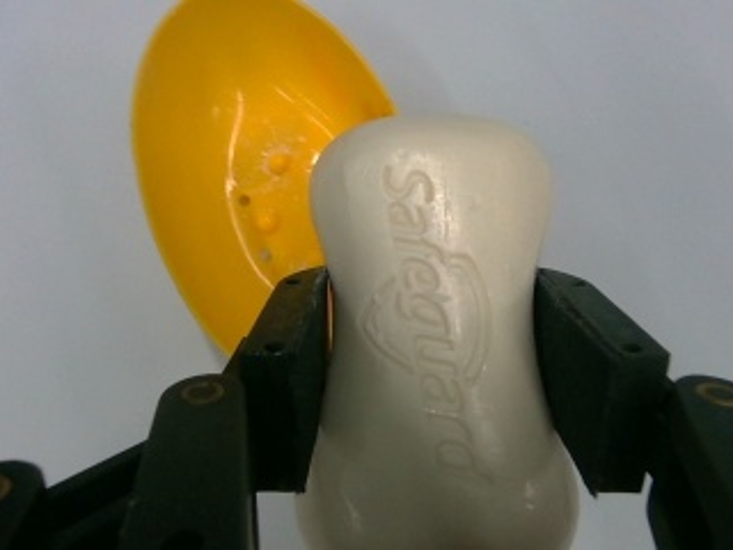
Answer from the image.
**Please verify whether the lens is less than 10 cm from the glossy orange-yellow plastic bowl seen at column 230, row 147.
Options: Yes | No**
No

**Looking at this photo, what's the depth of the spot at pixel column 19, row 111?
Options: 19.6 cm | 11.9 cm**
19.6 cm

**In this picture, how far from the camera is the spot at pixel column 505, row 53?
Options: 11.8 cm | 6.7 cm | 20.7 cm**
20.7 cm

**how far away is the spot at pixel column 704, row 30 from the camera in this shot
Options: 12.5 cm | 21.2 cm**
21.2 cm

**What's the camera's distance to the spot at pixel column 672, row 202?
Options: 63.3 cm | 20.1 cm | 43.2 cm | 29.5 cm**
20.1 cm

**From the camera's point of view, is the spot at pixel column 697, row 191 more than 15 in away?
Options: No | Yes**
No

